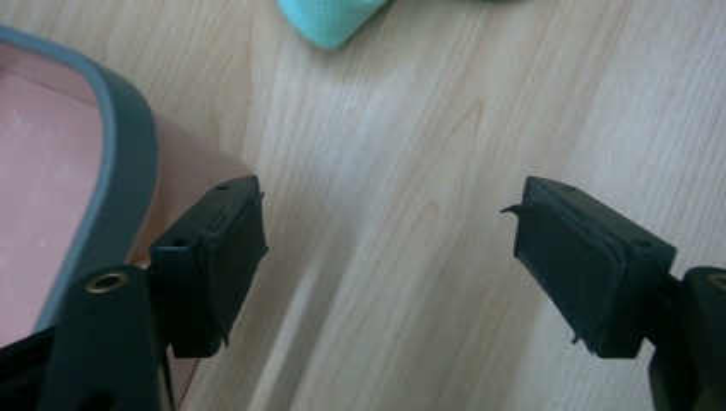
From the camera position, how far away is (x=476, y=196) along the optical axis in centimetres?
15.9

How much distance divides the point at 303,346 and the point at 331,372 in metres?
0.017

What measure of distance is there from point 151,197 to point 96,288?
0.047 metres

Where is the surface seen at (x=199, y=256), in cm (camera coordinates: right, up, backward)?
(-3.2, -1.0, -7.2)

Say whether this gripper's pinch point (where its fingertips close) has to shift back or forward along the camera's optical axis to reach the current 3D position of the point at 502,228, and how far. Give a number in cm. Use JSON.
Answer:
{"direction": "forward", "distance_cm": 4.2}

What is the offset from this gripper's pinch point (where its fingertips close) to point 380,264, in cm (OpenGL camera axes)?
(-0.2, -2.4, -5.5)

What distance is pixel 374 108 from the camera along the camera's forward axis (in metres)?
0.177

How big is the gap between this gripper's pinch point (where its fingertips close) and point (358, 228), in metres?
0.061

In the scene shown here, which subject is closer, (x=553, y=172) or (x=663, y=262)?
(x=663, y=262)

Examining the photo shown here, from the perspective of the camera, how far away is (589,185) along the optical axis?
0.147 m

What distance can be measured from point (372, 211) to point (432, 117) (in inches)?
2.00

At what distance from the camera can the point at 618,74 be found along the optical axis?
0.150 metres

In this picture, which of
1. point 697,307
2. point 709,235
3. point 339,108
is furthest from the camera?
point 339,108

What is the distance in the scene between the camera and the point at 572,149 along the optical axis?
151mm

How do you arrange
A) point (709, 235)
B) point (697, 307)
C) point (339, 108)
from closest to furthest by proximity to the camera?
1. point (697, 307)
2. point (709, 235)
3. point (339, 108)

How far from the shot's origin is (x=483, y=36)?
0.168 meters

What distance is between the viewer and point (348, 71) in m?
0.184

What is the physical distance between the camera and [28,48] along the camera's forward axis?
11.8cm

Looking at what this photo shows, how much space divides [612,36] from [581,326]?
13.3 cm

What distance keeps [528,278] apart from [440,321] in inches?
1.55

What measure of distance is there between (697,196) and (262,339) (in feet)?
0.621

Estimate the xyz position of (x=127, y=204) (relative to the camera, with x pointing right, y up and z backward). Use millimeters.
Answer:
(-66, 0, -104)

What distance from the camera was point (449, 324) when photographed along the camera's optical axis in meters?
0.155

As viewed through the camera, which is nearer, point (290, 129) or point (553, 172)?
point (553, 172)

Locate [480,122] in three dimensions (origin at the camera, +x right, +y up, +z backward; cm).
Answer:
(5.1, 3.7, -16.3)

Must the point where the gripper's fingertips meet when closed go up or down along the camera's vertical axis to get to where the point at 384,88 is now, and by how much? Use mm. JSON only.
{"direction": "up", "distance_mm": 58}
